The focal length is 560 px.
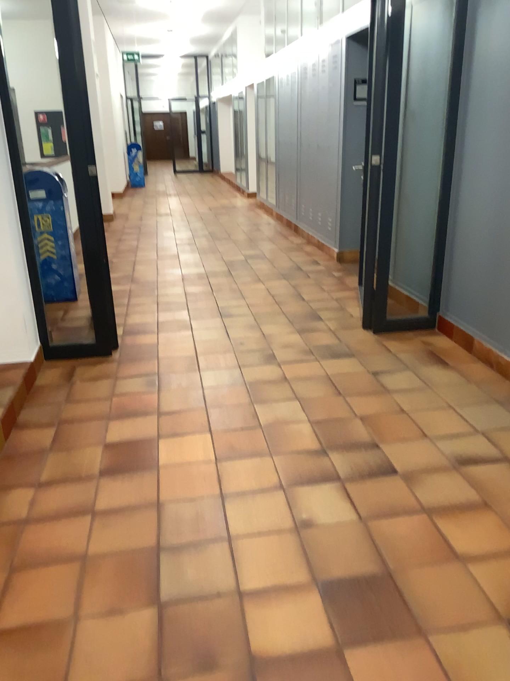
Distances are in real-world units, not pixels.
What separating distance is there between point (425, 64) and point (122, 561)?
11.2 ft

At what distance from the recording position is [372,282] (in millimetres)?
3795

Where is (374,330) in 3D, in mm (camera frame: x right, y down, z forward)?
(833, -22, 3900)

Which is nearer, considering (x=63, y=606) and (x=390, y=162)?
(x=63, y=606)

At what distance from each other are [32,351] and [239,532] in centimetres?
190

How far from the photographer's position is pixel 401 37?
3318 mm

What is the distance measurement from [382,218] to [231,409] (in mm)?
1625

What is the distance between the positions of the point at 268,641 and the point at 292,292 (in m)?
3.57

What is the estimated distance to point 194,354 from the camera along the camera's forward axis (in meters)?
3.71

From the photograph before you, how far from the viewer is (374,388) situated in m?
3.17

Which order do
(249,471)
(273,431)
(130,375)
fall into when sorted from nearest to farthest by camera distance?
(249,471) < (273,431) < (130,375)

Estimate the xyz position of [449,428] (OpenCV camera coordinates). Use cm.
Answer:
(94, 46, 273)

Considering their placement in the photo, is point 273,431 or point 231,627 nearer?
point 231,627

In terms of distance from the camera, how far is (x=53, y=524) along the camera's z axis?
213 centimetres

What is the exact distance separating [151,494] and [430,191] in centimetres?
284

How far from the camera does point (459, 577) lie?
183 cm

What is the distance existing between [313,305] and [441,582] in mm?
2994

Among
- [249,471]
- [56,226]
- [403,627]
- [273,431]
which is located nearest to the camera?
[403,627]

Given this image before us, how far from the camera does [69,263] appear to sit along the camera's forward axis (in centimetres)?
461

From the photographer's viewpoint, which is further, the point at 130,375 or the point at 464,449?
the point at 130,375

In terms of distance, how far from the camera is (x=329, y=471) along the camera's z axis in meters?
2.41

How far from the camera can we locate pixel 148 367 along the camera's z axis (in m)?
3.52

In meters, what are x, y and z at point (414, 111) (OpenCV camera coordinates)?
(1.07, -1.48, 3.78)
